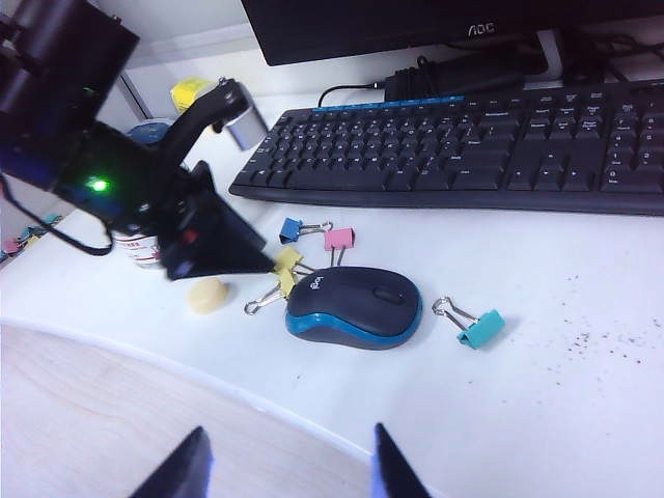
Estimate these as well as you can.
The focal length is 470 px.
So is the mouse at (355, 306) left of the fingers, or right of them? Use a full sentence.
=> For alignment with the mouse at (355, 306), the direction of travel is right.
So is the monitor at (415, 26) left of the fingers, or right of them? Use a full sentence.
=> For alignment with the monitor at (415, 26), the direction of travel is right.
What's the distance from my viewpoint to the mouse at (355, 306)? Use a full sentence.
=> The depth of the mouse at (355, 306) is 30.5 cm.
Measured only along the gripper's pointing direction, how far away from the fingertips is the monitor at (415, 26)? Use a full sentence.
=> In the gripper's forward direction, the gap from the tips to the monitor at (415, 26) measures 43.6 cm.
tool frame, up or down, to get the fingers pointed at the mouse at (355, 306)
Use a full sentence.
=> To aim directly at the mouse at (355, 306), the end effector must shift, in its own frame, down.
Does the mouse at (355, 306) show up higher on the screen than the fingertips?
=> Yes.
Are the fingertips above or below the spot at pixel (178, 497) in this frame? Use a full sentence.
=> The fingertips appear above the spot at pixel (178, 497) in the frame.
